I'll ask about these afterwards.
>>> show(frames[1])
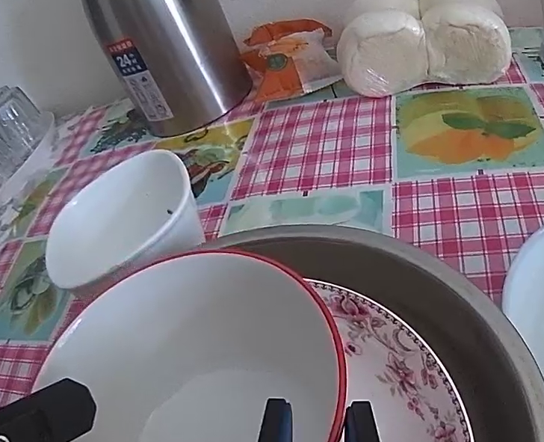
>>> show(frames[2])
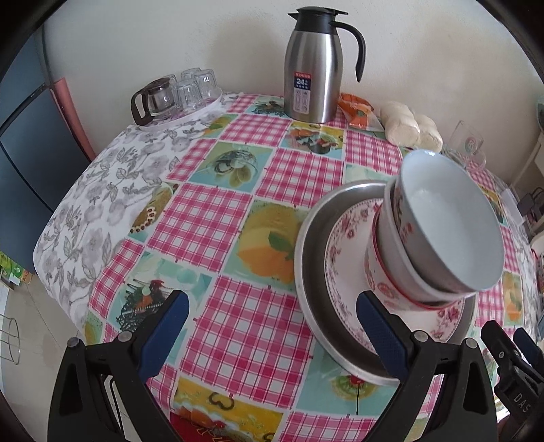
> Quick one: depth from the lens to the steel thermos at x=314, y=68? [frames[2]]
About 30.7 cm.
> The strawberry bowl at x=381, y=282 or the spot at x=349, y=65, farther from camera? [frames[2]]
The spot at x=349, y=65.
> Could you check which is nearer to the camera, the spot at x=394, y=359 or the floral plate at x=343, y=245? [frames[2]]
The spot at x=394, y=359.
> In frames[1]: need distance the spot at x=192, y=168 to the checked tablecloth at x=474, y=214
About 24.5 cm.
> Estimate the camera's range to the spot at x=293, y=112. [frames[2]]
About 41.3 cm.
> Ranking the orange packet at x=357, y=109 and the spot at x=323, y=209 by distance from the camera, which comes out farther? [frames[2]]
The orange packet at x=357, y=109.
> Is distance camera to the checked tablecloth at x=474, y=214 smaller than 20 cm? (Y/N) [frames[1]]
N.
